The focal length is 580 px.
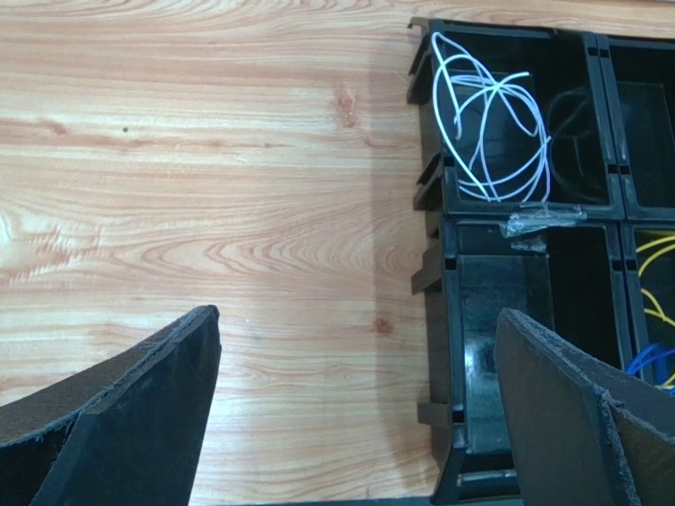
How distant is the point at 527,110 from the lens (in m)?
0.464

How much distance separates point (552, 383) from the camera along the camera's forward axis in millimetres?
104

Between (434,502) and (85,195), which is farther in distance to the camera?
(85,195)

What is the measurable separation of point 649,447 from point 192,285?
36.3 centimetres

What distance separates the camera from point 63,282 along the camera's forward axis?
0.396 meters

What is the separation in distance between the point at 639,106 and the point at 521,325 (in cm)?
43.9

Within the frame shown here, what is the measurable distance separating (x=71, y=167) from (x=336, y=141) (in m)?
0.190

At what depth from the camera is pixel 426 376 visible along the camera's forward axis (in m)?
0.409

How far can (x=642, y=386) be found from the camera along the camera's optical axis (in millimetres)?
93

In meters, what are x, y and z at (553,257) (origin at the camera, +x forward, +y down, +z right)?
(0.430, 0.004, 0.163)

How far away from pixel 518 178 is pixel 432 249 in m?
0.115

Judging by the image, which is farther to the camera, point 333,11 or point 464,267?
point 333,11

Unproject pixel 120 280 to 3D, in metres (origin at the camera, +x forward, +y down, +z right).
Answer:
(0.401, 0.018, -0.147)

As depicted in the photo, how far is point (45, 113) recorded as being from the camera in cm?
42.2

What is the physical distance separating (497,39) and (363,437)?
0.309 meters

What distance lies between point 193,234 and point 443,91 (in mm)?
199

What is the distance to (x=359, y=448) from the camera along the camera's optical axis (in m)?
0.393

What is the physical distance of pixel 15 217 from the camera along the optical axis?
402 millimetres

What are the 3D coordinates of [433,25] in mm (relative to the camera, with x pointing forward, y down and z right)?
(386, -153, 65)

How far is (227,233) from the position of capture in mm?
417

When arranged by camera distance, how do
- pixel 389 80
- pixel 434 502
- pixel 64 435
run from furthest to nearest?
pixel 389 80 → pixel 434 502 → pixel 64 435

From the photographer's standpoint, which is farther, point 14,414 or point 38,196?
point 38,196

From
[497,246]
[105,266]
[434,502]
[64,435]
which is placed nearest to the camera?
[64,435]
